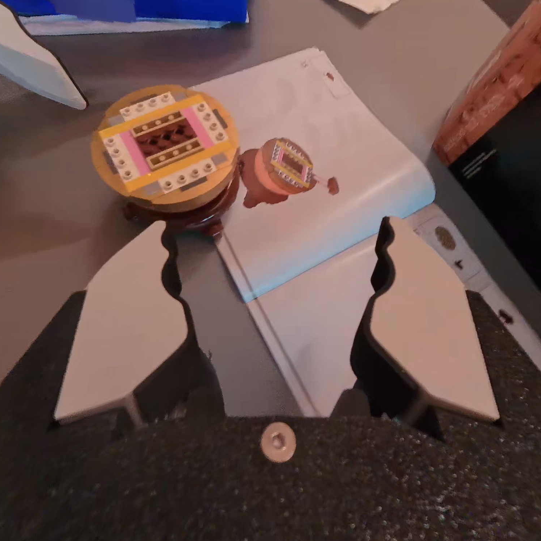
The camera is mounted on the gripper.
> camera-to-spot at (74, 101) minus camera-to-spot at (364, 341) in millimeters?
74 millimeters
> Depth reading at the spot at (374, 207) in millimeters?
224 millimeters
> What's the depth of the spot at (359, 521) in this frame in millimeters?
45 millimeters
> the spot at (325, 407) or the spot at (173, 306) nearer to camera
the spot at (173, 306)
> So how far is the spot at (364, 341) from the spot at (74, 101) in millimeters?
181 millimeters
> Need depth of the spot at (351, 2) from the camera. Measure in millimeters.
282 millimeters
